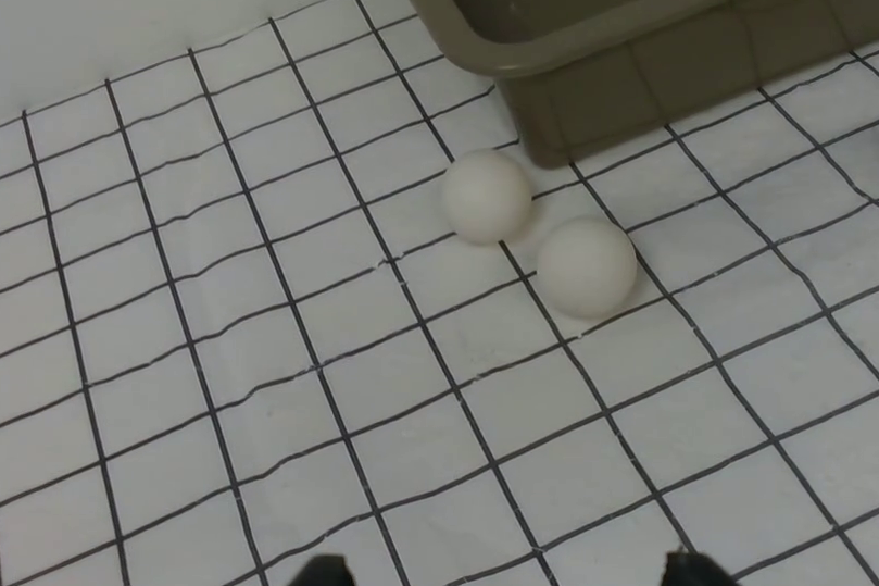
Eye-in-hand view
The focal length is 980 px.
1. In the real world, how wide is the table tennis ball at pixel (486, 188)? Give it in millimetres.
38 millimetres
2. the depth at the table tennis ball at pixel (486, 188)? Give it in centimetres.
41.7 centimetres
